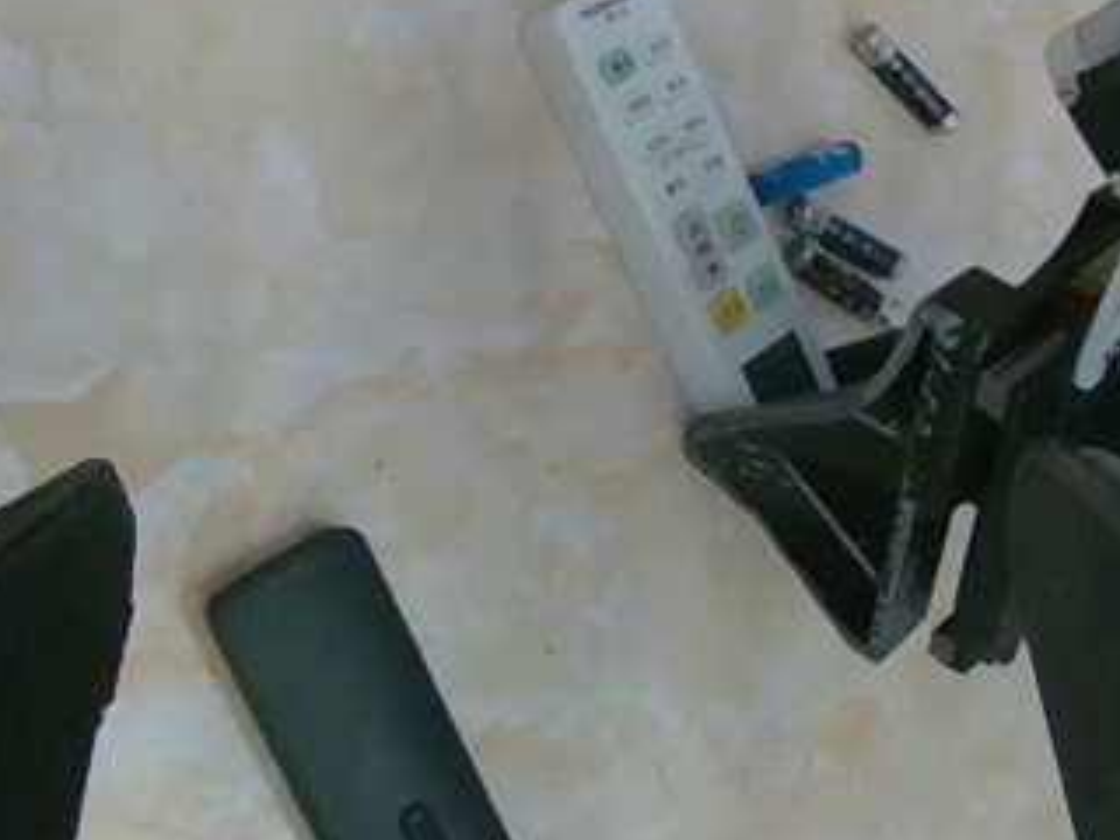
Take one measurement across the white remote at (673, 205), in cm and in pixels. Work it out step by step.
Physical span ≈ 4.0 cm
Endpoints: (613, 233), (743, 173)
Apparent span = √((743 - 613)² + (233 - 173)²) = 143 px
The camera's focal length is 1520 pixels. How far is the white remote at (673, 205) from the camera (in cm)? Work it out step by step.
Depth = focal length × physical span / apparent span = 1520 × 4.0 / 143 = 42.5 cm
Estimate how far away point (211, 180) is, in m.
0.342
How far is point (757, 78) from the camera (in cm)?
43.6
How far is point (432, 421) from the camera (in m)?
0.367
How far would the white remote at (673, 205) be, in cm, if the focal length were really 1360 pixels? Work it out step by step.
Depth = focal length × physical span / apparent span = 1360 × 4.0 / 143 = 38.0 cm
